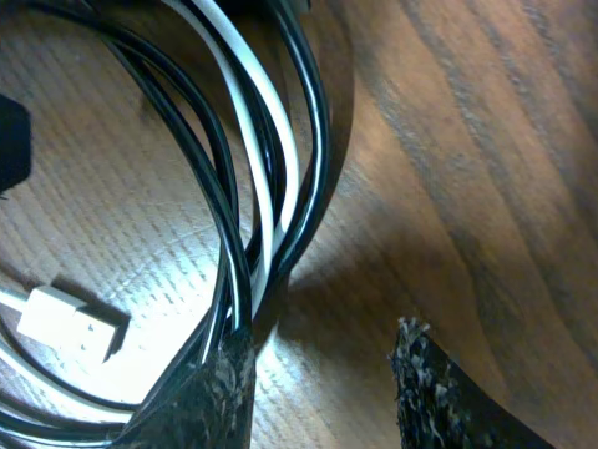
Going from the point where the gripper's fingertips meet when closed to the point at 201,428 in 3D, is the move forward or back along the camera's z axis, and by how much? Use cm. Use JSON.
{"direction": "back", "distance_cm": 3.2}

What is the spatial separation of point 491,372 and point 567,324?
0.021 metres

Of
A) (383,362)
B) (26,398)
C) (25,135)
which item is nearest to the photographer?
(25,135)

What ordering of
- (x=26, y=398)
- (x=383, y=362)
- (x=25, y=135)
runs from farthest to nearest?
(x=26, y=398), (x=383, y=362), (x=25, y=135)

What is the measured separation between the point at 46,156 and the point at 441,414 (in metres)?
0.117

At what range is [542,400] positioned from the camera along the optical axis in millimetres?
97

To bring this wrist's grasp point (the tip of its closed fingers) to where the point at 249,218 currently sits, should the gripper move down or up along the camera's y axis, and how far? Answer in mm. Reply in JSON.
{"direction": "up", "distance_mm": 36}

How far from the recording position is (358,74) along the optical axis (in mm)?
96

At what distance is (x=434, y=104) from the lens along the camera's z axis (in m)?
0.094

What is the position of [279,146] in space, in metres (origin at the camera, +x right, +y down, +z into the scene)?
(-0.005, -0.019, 0.099)

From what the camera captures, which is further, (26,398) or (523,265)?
(26,398)

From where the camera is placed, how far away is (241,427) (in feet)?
0.284

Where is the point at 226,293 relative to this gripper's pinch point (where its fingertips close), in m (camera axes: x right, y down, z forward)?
(-0.022, -0.017, 0.006)

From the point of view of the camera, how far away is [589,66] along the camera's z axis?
86 mm

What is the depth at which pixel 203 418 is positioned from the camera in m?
0.065

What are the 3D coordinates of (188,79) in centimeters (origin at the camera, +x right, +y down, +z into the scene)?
(-2.7, -3.6, 10.2)

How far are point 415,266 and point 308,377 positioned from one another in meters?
0.041

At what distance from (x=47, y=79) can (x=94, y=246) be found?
47 mm

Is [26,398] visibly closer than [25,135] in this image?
No

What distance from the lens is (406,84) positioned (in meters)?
0.094

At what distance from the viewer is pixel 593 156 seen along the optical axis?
0.290 feet

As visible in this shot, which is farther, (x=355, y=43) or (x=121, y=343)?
(x=121, y=343)

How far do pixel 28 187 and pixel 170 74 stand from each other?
0.055 meters

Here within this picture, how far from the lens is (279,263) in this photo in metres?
0.103

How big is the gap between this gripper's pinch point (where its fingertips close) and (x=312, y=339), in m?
0.012

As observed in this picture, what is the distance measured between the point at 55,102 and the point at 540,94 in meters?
0.124

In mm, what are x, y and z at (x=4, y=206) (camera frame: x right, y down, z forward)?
(-85, -5, 120)
